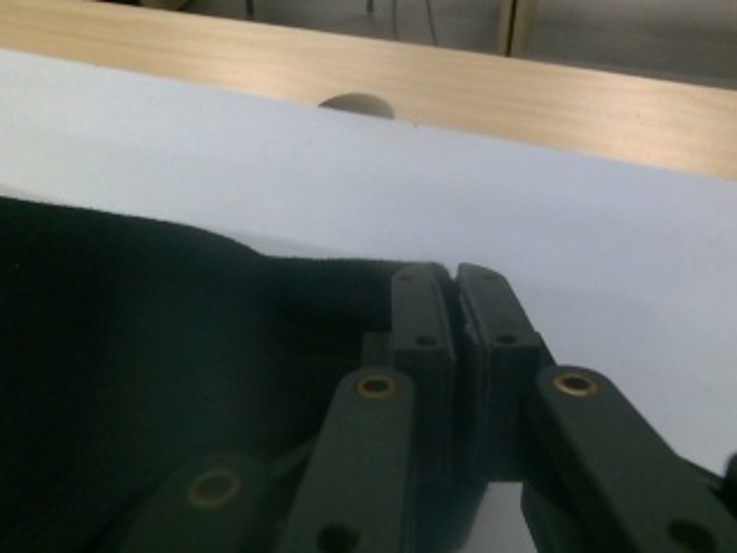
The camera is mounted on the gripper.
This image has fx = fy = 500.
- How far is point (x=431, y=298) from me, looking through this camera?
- It's roughly 0.093 m from the lens.
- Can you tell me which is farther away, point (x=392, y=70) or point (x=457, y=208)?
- I'd go with point (x=392, y=70).
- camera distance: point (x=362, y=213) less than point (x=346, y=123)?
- yes
